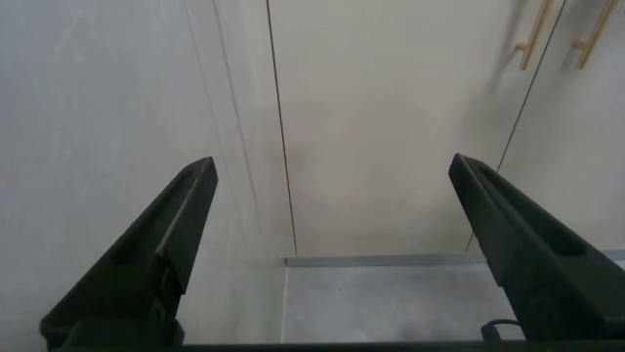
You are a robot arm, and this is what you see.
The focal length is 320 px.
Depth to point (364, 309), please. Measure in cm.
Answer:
76.7 cm
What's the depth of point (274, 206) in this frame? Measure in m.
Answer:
0.648 m
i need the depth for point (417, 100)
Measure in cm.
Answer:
50.9 cm
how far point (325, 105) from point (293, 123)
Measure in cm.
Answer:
6.4 cm
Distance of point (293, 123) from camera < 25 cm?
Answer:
No
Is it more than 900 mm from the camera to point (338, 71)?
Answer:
No
